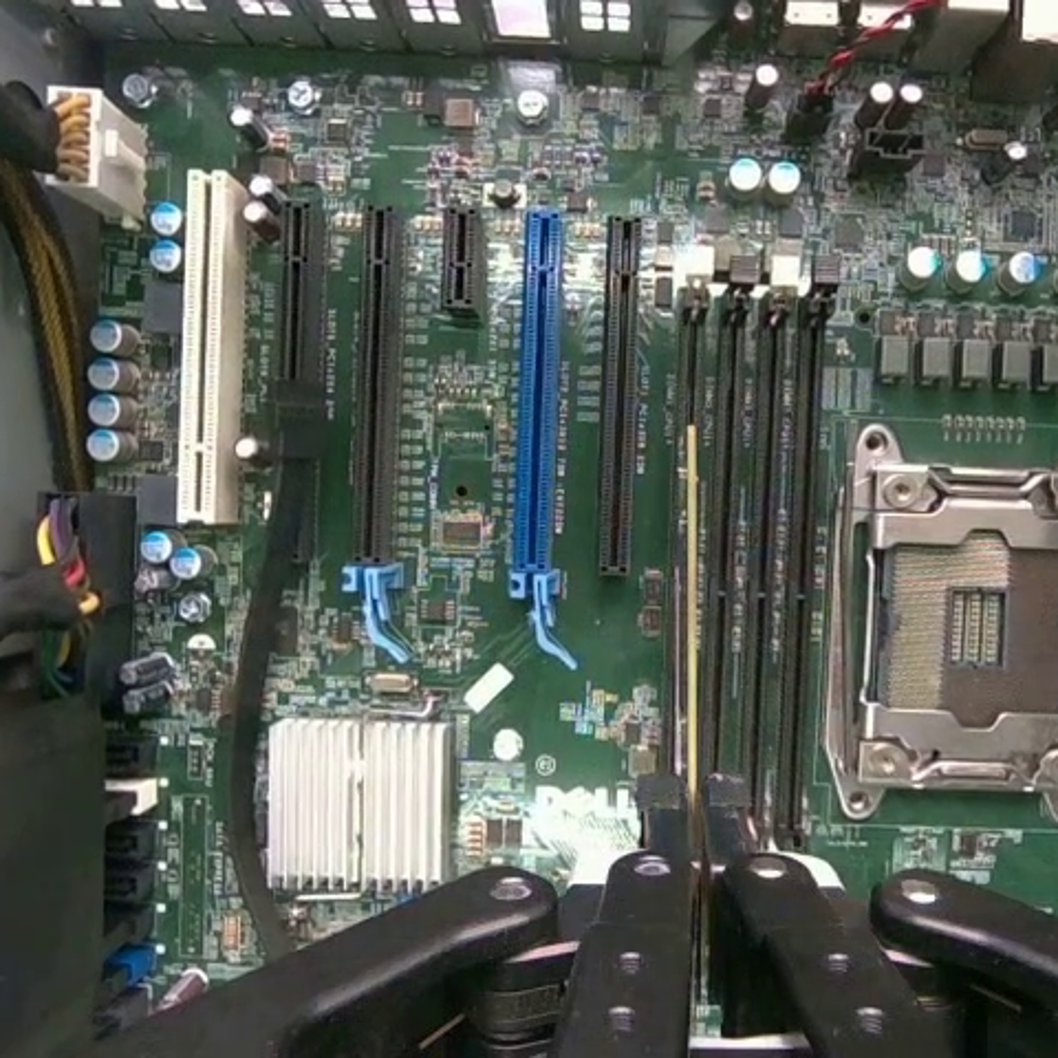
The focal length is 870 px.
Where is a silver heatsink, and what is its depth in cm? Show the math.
Position in the image: (362, 805)
Opposite edges: (270, 805), (450, 805)
Size in pixels = 450 − 270 = 180 px
True size ≈ 4.6 cm
Distance = focal length × true size / size in pixels = 870 × 4.6 / 180 = 22.2 cm
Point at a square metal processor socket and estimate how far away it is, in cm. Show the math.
Position in the image: (984, 629)
Opposite edges: (969, 787), (979, 467)
Size in pixels = √((979 − 969)² + (787 − 467)²) = 320 px
True size ≈ 8.3 cm
Distance = focal length × true size / size in pixels = 870 × 8.3 / 320 = 22.6 cm
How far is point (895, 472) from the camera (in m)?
0.22
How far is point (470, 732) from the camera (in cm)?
22.7
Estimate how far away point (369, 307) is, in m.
0.22
